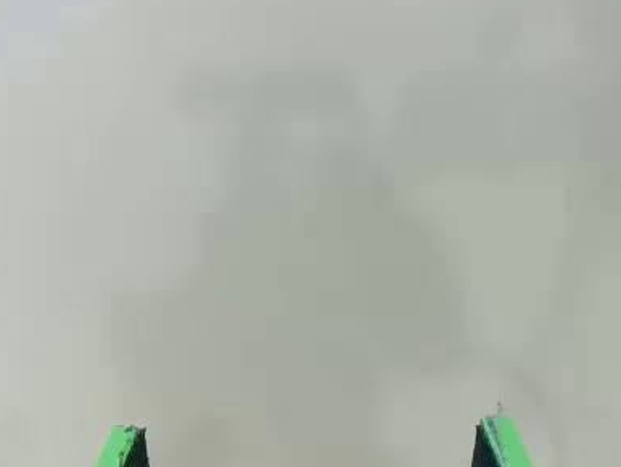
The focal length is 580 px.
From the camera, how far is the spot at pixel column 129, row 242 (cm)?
26.8 centimetres or so.
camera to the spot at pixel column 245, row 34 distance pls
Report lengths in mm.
282 millimetres.
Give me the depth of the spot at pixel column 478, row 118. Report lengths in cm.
I'd say 26.2 centimetres.
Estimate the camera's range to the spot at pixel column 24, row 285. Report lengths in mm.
270 millimetres.
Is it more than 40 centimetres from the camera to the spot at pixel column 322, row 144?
nope
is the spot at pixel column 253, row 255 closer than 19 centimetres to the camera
nope
